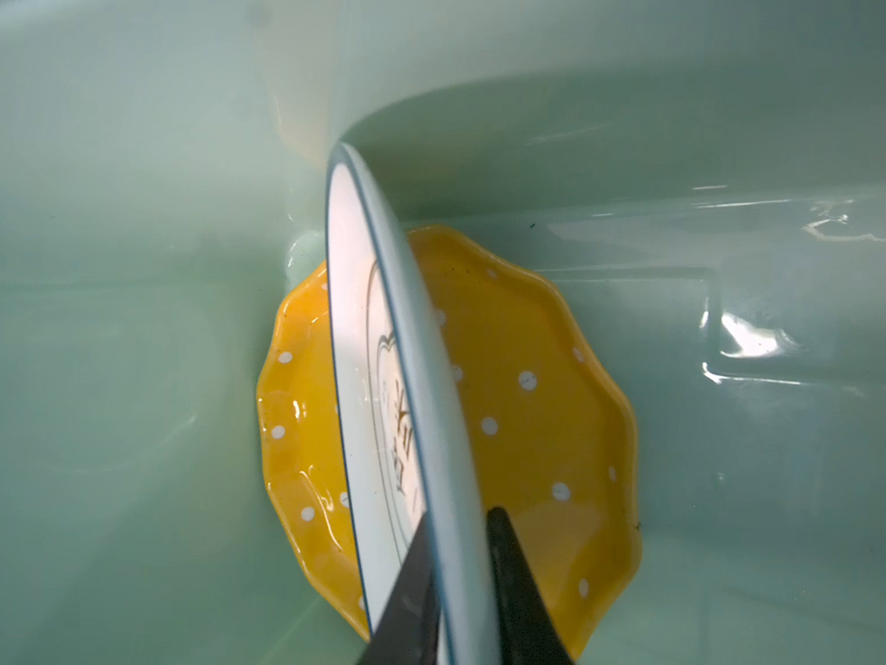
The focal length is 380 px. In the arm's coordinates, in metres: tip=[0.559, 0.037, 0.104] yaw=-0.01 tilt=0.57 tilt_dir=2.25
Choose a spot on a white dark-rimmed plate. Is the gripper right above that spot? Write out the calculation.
White dark-rimmed plate: at (355, 335)
Going straight down, the gripper lands at: (524, 425)
Offset right in the image ~ -0.061 m
Offset up in the image ~ 0.039 m
Image right, in the arm's axes = (cos(yaw), sin(yaw)) = (cos(-0.01), sin(-0.01)) = (1.000, -0.010)
Image up, in the arm's axes = (-sin(yaw), cos(yaw)) = (0.010, 1.000)
Move = offset right * image right + offset up * image up = -0.061 * (1.000, -0.010) + 0.039 * (0.010, 1.000) = (-0.061, 0.040) m
New position = tip + move = (0.559, 0.037) + (-0.061, 0.040) = (0.498, 0.077) m
Length of the move = sqrt((-0.061)**2 + 0.040**2) = 0.073 m
Lined up (within 0.02 m)? 0.073 >= 0.02, so no
